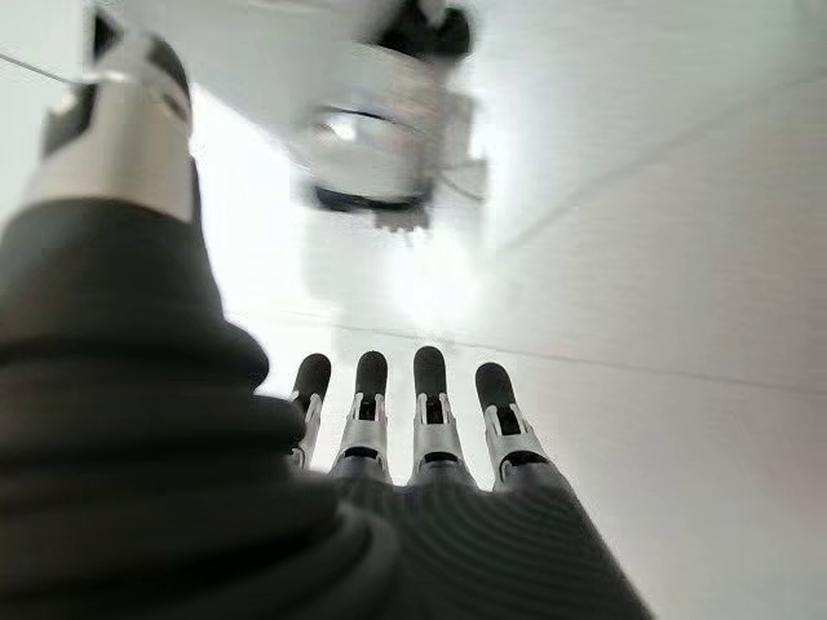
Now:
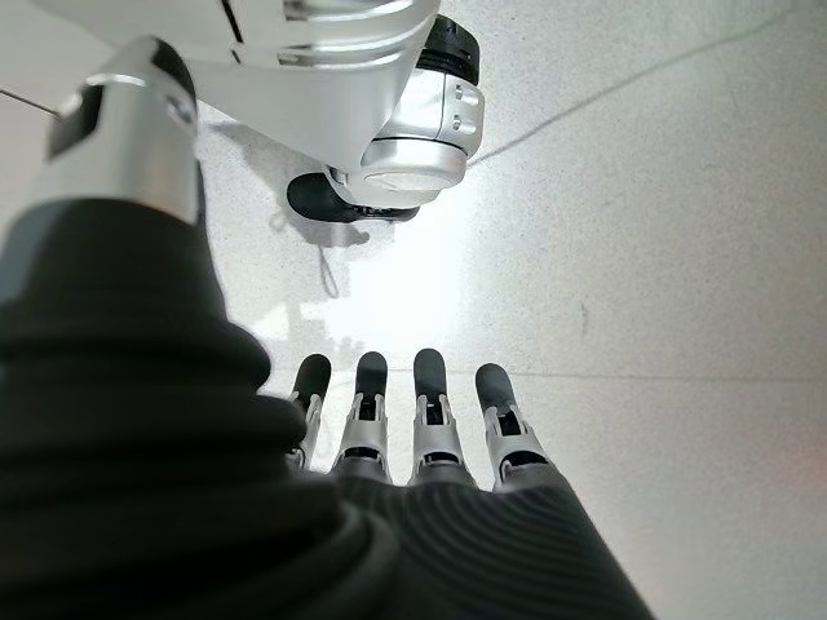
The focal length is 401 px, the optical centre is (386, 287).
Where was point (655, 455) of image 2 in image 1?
[574, 428]
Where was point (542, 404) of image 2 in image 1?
[462, 364]
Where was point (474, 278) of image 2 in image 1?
[407, 234]
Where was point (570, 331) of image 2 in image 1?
[498, 296]
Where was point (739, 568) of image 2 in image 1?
[655, 556]
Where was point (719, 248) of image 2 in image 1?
[665, 227]
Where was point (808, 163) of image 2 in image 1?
[780, 145]
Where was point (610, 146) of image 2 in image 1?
[558, 111]
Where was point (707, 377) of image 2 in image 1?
[637, 358]
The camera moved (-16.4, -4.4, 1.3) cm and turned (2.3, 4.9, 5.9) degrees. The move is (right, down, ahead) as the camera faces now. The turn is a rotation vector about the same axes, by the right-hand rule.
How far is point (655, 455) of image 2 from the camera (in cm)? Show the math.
Same point in image 1: (574, 428)
Lens distortion: too large to triangulate
Depth ≈ 67.5 cm
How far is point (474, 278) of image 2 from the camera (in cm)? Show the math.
Same point in image 1: (407, 234)
Lens distortion: small
Corrected for the turn = (407, 234) rotated by (-2.3, -4.9, -5.9) degrees = (368, 250)
Disparity in x = 368 − 474 = -106 px
Pixels from centre = 368 − 386 = -18 px
Depth = (focal length × move right − pixels from centre × move ahead) / disparity = (401 × (-16.4) − (-18) × 1.3) / (-106) = (-6576.4 − (-23.4)) / (-106) = -6553 / (-106) = 61.8 cm
